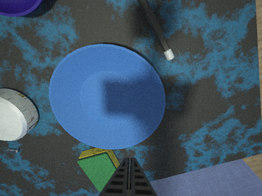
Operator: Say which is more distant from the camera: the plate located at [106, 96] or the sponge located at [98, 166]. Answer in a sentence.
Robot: Ranking the plate located at [106, 96] and the sponge located at [98, 166] by depth, the farther comes out as the sponge.
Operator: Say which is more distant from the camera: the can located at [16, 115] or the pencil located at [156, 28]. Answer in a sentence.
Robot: Ranking the can located at [16, 115] and the pencil located at [156, 28] by depth, the farther comes out as the can.
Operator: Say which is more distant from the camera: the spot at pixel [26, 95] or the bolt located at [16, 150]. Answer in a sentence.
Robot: Ranking the spot at pixel [26, 95] and the bolt located at [16, 150] by depth, the farther comes out as the bolt located at [16, 150].
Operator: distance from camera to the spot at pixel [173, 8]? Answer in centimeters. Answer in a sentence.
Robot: The spot at pixel [173, 8] appears at a camera distance of 16.8 centimeters.
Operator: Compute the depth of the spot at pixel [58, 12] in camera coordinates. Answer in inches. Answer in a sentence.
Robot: In camera coordinates, the spot at pixel [58, 12] has a depth of 6.8 inches.
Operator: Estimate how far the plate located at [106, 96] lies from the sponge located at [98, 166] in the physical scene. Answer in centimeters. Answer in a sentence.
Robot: As the crow flies, the sponge located at [98, 166] to the plate located at [106, 96] is 13.8 centimeters.
